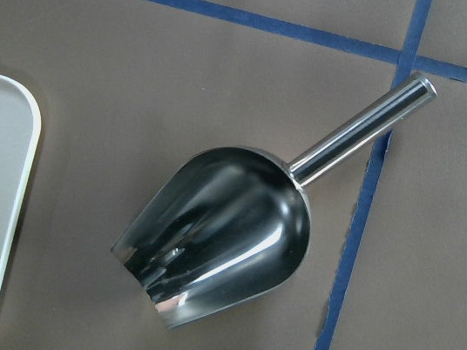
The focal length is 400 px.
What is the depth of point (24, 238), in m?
0.307
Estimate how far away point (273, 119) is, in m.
0.289
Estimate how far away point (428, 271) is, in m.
0.283
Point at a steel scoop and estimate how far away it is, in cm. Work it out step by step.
Position in the image: (221, 236)
Edge pixels: (144, 288), (427, 81)
Apparent size = √((427 − 144)² + (288 − 81)²) = 351 px
True size ≈ 23.5 cm
Depth = focal length × true size ÷ apparent size = 400 × 23.5 ÷ 351 = 26.8 cm
